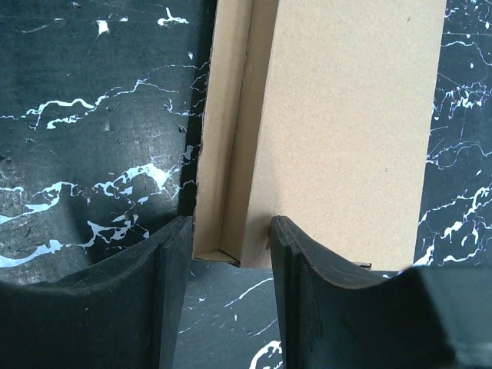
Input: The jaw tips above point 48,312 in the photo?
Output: Yes.
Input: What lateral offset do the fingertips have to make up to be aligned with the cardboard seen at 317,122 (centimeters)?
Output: Something like 4.6 cm right.
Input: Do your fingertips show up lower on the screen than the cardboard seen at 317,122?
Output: Yes.
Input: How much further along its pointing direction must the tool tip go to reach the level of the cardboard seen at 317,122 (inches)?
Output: Roughly 1.8 in.
